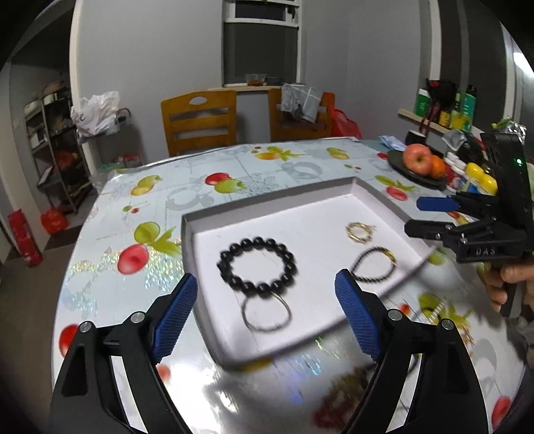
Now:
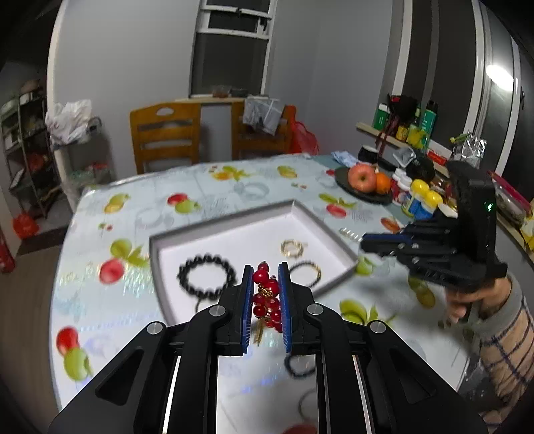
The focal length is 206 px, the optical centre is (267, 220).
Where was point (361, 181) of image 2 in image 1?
[417, 162]
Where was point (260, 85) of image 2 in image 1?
[295, 74]
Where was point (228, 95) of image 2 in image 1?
[263, 84]
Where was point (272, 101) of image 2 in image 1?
[309, 88]
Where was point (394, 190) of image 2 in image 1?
[448, 174]
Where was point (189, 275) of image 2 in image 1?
[234, 263]
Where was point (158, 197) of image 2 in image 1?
[194, 177]
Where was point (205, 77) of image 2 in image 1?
[238, 66]
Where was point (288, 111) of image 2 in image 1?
[327, 99]
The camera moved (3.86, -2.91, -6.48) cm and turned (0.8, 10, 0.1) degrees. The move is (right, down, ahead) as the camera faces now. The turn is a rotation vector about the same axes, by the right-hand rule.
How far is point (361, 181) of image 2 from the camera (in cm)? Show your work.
In image 1: (417, 162)
Lens distortion: too large to triangulate
Estimated depth ≈ 51.8 cm
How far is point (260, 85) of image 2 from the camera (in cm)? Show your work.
In image 1: (295, 74)
Lens distortion: too large to triangulate
Estimated depth ≈ 124.7 cm
